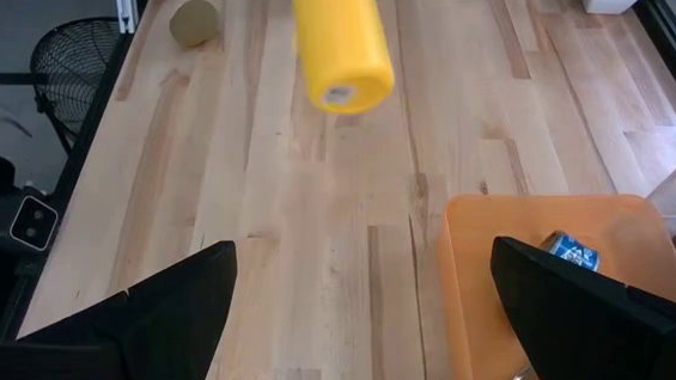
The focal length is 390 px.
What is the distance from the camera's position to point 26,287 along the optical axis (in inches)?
14.33

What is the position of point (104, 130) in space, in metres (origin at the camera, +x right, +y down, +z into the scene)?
(-0.277, -0.070, 0.458)

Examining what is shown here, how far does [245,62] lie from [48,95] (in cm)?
94.9

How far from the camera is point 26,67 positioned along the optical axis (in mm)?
1667

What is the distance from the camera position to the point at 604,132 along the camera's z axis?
0.46 m

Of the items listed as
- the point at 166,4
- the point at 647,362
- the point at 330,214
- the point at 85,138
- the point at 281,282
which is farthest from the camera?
the point at 166,4

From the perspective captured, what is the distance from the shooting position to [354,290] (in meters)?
0.36

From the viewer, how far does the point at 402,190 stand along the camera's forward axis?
417 mm

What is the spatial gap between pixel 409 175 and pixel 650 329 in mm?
369

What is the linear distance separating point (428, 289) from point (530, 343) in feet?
0.92

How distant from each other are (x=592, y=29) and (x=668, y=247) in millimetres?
372

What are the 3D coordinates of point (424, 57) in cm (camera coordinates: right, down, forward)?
(11.4, -17.6, 51.9)

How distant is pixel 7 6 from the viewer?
1.89 m

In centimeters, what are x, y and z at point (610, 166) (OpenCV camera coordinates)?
(30.5, -2.6, 43.3)

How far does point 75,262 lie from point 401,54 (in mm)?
450

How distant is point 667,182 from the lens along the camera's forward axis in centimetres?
33.8

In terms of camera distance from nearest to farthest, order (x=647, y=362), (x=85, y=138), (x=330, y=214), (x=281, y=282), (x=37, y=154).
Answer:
1. (x=647, y=362)
2. (x=281, y=282)
3. (x=330, y=214)
4. (x=85, y=138)
5. (x=37, y=154)

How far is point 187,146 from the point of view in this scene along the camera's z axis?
0.45m

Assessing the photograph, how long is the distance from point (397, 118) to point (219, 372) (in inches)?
12.86

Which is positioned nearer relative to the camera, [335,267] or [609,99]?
[335,267]

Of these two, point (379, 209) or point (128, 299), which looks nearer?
point (128, 299)

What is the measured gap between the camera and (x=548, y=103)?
18.87 inches
